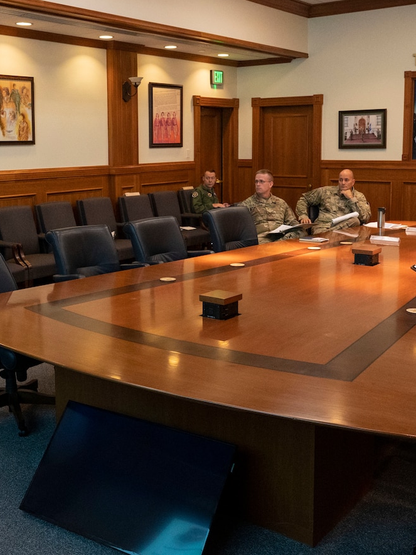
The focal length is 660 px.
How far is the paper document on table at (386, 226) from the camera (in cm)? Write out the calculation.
Endpoints: (363, 224), (406, 227)
Actual size: about 43.1 cm
Apparent size = sqrt((406 - 363)^2 + (227 - 224)^2) = 43 px
Depth = focal length * actual size / apparent size = 660 * 43.1 / 43 = 661.5 cm
